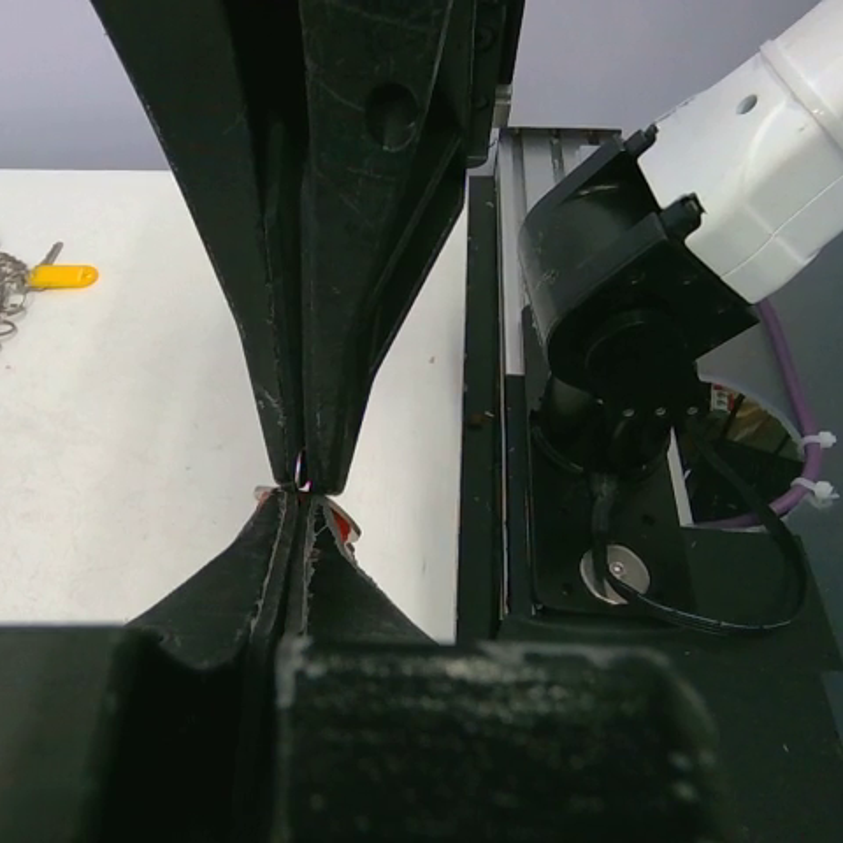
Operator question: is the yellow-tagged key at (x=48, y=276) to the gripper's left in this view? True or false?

true

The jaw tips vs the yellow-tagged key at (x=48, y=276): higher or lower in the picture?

lower

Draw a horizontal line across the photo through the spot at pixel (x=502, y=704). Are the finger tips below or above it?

above

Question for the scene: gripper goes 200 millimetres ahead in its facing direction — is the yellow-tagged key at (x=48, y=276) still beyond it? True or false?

true

